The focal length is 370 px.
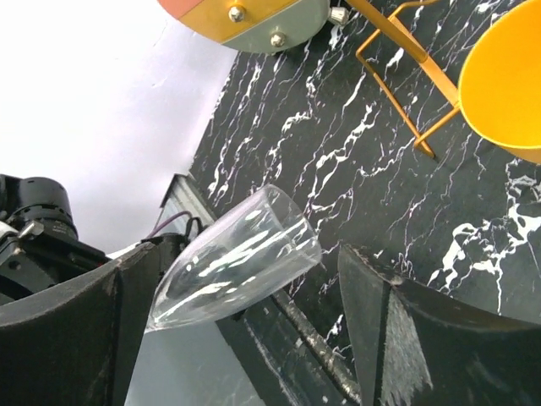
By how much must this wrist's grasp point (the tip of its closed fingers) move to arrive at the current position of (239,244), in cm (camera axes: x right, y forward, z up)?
(-0.8, 5.4, -0.4)

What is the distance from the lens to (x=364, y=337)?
0.362ft

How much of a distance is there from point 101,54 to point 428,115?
566 mm

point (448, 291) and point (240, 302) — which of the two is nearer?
point (240, 302)

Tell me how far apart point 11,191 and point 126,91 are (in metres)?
0.416

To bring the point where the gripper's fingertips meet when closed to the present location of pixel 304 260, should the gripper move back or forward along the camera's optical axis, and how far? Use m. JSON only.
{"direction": "forward", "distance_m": 0.050}

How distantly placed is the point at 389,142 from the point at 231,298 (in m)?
0.310

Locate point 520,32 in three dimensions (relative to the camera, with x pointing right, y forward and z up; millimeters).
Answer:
(144, 211, 98)

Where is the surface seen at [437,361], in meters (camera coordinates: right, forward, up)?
(0.030, 0.065, -0.028)

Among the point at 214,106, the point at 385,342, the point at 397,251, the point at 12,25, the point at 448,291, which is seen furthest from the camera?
the point at 214,106

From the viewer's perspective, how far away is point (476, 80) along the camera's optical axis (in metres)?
0.220

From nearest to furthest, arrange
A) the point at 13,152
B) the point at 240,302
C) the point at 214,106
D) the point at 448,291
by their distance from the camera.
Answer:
the point at 240,302, the point at 448,291, the point at 13,152, the point at 214,106

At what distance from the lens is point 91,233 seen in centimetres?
81.9

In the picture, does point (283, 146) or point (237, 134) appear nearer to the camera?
point (283, 146)

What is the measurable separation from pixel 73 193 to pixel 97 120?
0.543ft

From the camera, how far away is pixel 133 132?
75.4 centimetres

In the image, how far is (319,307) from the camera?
0.477 m

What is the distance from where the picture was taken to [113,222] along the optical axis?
83.4 centimetres

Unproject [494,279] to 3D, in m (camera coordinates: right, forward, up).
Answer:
(0.203, 0.331, -0.069)

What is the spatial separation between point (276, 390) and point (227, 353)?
0.414 feet

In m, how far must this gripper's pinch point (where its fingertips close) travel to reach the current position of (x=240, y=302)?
0.078

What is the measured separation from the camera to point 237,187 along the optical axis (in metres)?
0.663

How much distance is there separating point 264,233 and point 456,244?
0.824 ft

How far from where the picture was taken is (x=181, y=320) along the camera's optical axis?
229 mm

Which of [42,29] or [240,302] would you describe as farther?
[42,29]

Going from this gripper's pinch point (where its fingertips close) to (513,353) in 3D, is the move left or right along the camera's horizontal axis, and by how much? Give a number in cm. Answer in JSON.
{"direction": "right", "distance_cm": 4.2}

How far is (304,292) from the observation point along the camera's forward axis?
19.69 inches
